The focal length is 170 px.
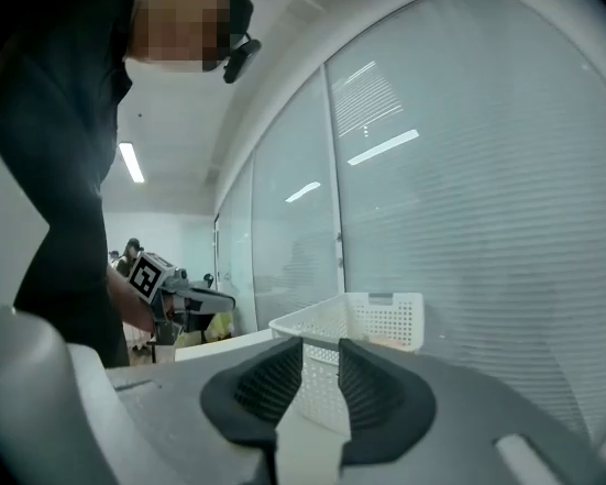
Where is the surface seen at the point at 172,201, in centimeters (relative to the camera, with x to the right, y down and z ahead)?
(-302.8, -97.6, 333.7)

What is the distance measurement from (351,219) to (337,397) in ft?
1.91

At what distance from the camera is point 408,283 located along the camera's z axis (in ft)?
1.47

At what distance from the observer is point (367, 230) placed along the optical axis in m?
0.58

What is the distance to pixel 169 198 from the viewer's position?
330.9cm

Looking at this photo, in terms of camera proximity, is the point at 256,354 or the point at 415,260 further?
the point at 415,260

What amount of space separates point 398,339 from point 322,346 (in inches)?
14.62

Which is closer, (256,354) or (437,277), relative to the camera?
(256,354)

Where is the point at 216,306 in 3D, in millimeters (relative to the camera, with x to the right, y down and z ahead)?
(-155, 109, 265)

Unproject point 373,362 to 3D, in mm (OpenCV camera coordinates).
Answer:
(34, 60, 66)

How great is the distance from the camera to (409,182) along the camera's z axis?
45.8 cm

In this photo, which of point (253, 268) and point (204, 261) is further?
point (204, 261)

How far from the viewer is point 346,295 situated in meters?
0.55

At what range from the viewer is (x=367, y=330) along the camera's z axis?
0.47m

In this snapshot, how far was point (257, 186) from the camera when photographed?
5.077ft

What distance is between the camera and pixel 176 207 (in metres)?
3.39

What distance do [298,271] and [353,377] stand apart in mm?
857

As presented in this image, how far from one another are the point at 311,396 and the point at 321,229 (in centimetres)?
65.7

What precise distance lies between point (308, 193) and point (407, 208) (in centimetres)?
54.0

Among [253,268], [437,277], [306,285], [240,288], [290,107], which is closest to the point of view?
[437,277]

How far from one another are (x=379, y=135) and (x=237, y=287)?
2.13m

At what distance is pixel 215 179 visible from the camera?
3.74 meters

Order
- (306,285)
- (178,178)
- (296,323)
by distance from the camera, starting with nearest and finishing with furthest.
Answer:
(296,323), (306,285), (178,178)
